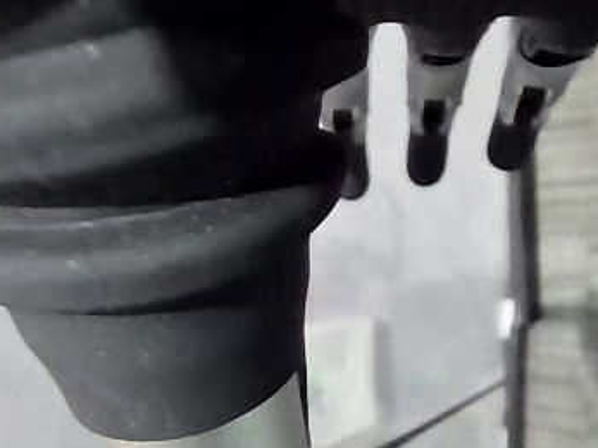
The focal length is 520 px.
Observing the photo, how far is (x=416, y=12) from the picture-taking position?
0.270 ft

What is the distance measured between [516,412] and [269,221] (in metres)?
0.668

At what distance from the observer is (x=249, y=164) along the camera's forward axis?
0.191 ft

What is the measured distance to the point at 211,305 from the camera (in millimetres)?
66

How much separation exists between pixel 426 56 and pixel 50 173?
96mm

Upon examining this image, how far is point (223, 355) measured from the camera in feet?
0.229

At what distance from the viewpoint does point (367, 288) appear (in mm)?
413

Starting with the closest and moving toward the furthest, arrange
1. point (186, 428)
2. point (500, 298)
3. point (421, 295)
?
point (186, 428)
point (421, 295)
point (500, 298)

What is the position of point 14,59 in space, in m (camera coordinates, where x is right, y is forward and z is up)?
(-0.024, 0.049, 0.014)

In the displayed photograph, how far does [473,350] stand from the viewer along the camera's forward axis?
21.42 inches

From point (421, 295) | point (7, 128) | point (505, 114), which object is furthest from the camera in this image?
point (421, 295)

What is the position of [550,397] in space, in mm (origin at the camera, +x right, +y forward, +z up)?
(314, 611, -217)

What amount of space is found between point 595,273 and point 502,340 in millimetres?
135

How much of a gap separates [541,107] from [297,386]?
103 mm

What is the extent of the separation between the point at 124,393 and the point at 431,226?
442mm

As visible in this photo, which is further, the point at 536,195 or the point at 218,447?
the point at 536,195

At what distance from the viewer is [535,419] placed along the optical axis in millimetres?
626

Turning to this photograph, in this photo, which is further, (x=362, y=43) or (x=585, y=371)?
(x=585, y=371)

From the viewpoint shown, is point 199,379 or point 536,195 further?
point 536,195

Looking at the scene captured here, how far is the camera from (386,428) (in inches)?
16.85

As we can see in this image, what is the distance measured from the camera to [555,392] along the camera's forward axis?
60.5 centimetres

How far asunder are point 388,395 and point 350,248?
134 millimetres

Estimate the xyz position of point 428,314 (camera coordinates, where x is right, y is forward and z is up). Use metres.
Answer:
(0.122, 0.477, -0.085)
